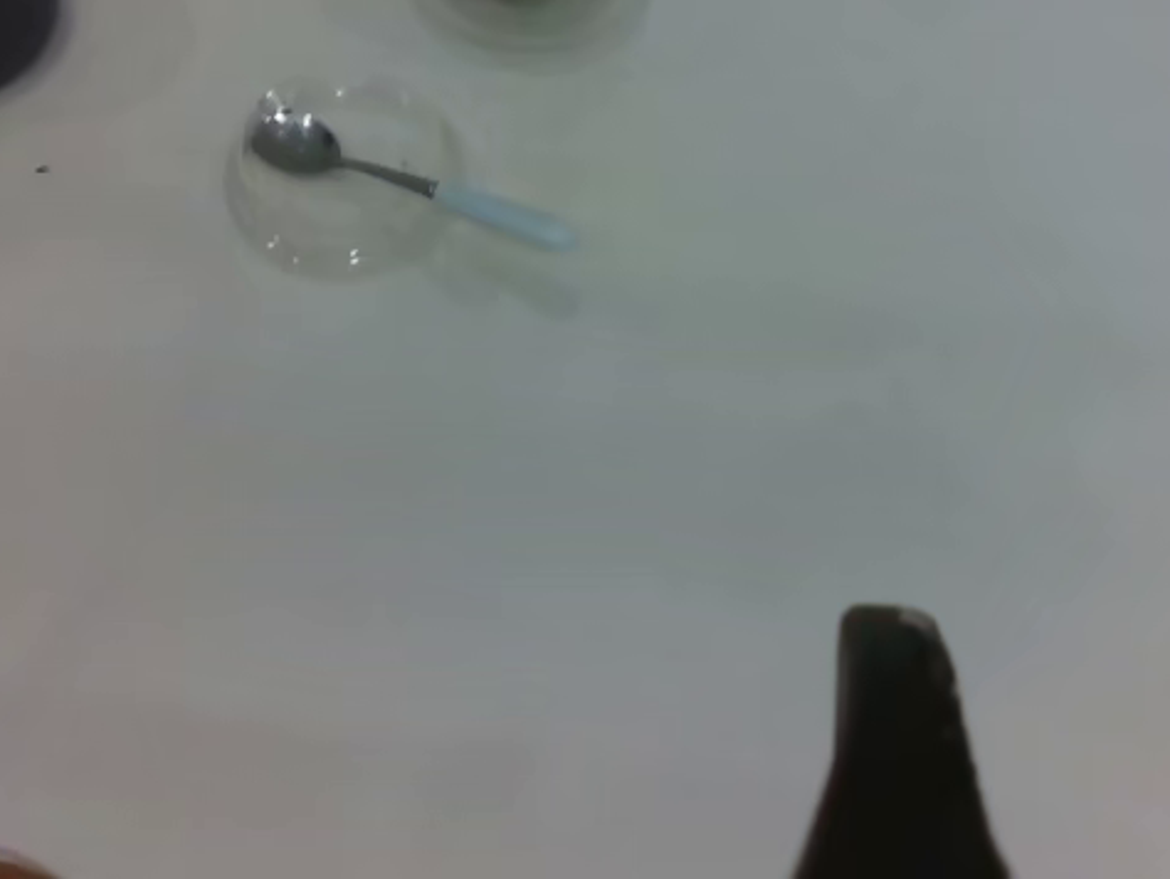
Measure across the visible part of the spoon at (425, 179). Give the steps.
Physical size: about 12.5 cm
Edge pixels: (249, 129), (560, 219)
Size in the image = sqrt((560 - 249)^2 + (219 - 129)^2) = 324 px
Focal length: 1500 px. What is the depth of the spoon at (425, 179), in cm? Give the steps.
Distance from the camera = focal length * physical size / size in the image = 1500 * 12.5 / 324 = 57.9 cm
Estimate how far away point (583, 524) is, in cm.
50.0
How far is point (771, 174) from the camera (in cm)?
58.3
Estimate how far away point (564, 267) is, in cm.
55.4
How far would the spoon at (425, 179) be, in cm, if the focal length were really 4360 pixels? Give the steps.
Distance from the camera = focal length * physical size / size in the image = 4360 * 12.5 / 324 = 168.2 cm
